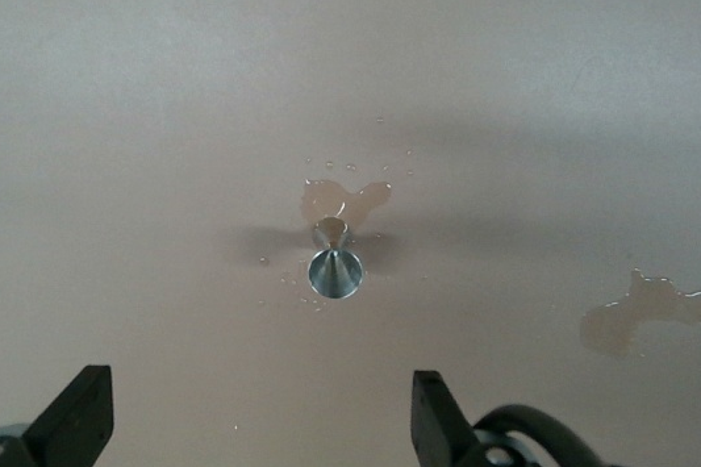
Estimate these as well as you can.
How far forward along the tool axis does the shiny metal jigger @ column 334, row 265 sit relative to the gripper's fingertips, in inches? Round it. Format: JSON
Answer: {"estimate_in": 11}
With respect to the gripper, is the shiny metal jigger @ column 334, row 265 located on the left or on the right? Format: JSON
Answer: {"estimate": "right"}
